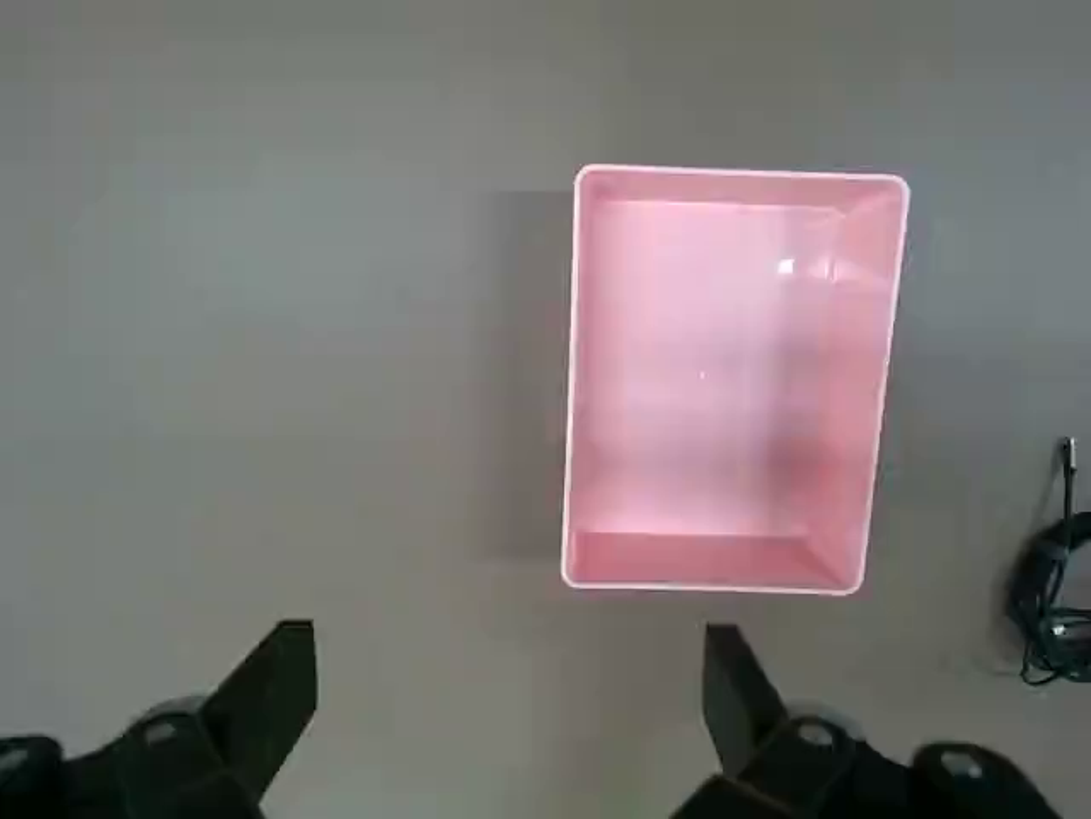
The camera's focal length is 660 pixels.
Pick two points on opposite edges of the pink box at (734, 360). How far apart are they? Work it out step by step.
Physical span ~ 32.7 cm
Opposite edges: (726, 590), (742, 170)
Apparent span = sqrt((742 - 726)**2 + (590 - 170)**2) = 420 px
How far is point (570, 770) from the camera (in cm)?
66.1
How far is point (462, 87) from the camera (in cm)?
54.9
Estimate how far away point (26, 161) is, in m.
0.564
